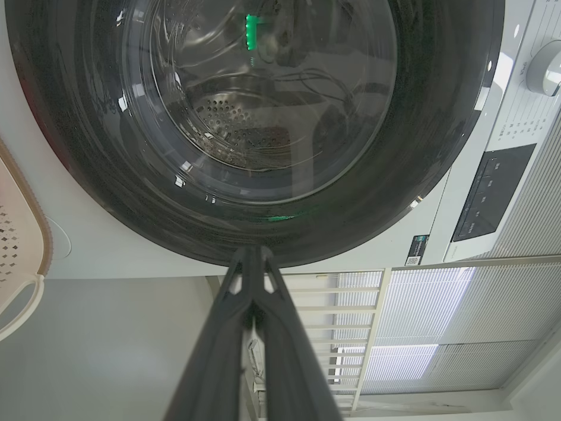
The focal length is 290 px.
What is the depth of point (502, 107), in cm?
34.6
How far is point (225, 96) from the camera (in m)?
0.376
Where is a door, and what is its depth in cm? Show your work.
Location: (59, 133)
Edges: (43, 132), (471, 132)
Size in the image = 471 - 43 = 428 px
Actual size ≈ 47.3 cm
Depth = focal length * actual size / size in the image = 290 * 47.3 / 428 = 32.0 cm
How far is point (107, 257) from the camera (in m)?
0.472
